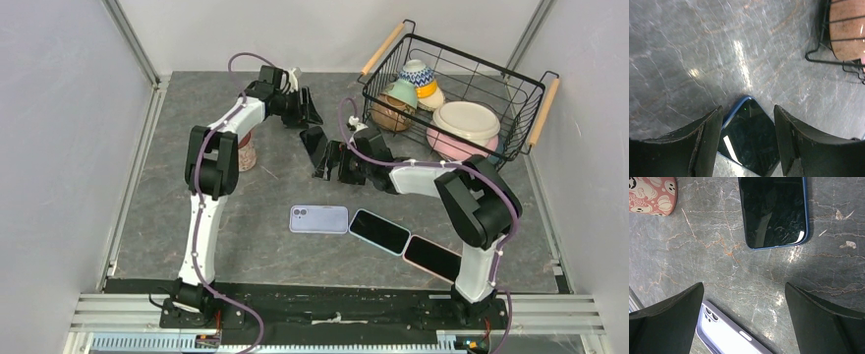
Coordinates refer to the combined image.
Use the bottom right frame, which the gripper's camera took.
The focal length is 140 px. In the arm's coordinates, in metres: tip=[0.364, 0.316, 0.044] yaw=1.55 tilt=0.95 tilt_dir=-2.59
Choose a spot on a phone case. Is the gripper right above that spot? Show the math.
Phone case: pixel (726, 335)
Spot straight below the gripper: (760, 280)
Gap right in the picture ~ -0.062 m
Gap up in the picture ~ -0.096 m
Picture right, in the arm's axes = (cos(yaw), sin(yaw)) = (cos(1.55), sin(1.55)) = (0.021, 1.000)
Picture up, in the arm's axes = (-sin(yaw), cos(yaw)) = (-1.000, 0.021)
Move = gap right * picture right + gap up * picture up = -0.062 * (0.021, 1.000) + (-0.096) * (-1.000, 0.021) = (0.095, -0.064) m
New position = tip + move = (0.364, 0.316) + (0.095, -0.064) = (0.459, 0.252) m
Length of the move = sqrt(0.095**2 + (-0.064)**2) = 0.115 m
Lined up (within 0.02 m)? 0.115 >= 0.02, so no
